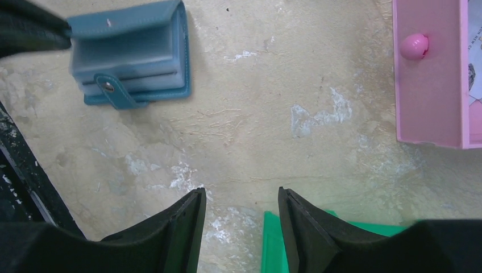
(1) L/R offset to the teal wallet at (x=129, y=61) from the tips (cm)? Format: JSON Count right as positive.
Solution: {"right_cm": -9.5}
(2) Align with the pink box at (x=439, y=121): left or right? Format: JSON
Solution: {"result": "right"}
